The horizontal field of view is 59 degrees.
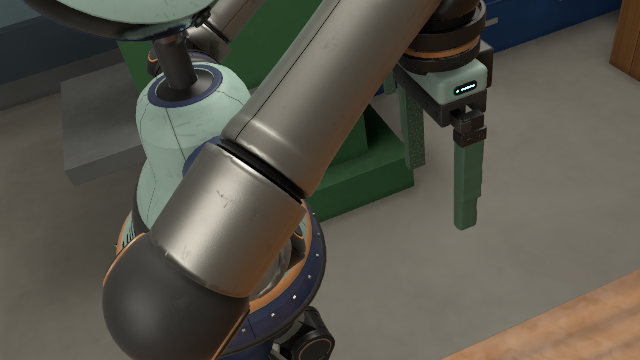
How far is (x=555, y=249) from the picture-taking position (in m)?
2.05

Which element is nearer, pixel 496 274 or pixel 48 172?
pixel 496 274

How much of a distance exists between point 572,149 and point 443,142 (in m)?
0.55

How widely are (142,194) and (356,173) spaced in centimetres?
148.3

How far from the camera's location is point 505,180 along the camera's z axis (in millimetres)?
2343

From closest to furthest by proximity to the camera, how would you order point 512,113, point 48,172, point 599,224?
point 599,224 → point 512,113 → point 48,172

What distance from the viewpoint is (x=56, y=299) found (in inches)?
88.44

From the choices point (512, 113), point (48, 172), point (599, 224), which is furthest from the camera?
point (48, 172)

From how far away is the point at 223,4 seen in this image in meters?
0.93

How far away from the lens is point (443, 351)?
1825mm

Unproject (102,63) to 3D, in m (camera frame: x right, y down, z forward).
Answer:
(-1.344, -0.720, 3.479)

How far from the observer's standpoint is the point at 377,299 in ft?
6.60

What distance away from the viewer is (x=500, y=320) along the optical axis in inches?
73.79

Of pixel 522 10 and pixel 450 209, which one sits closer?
pixel 450 209

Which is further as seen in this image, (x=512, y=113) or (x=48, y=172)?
(x=48, y=172)

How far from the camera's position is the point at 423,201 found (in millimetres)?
2328

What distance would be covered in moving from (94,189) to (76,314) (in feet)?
2.44

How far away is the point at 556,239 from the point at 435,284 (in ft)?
1.61

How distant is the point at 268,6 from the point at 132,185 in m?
1.31

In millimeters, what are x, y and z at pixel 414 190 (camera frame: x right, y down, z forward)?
(400, 44, 2383)

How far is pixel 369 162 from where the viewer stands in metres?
2.29

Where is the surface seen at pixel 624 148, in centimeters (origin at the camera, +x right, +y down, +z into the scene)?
(128.3, -13.3, 237.2)

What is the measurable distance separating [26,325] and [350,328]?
1261 mm
